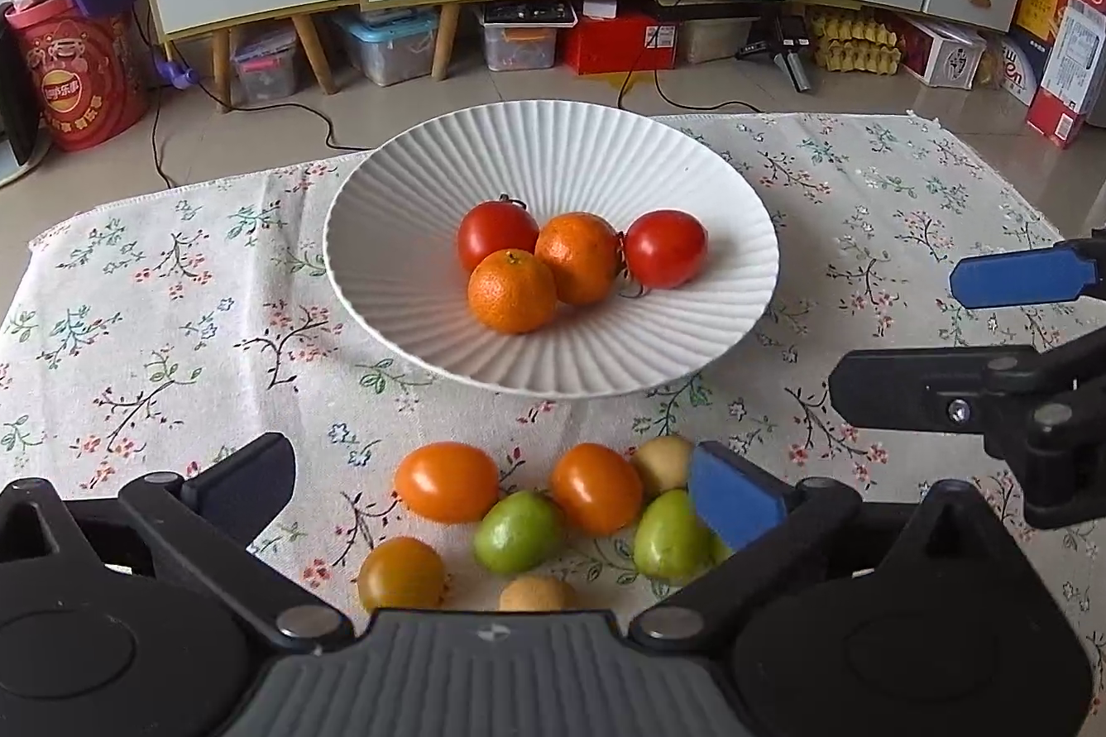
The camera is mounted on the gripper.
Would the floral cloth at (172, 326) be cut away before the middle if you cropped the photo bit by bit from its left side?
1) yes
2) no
1) yes
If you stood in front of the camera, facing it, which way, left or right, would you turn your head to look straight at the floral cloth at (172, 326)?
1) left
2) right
2) right
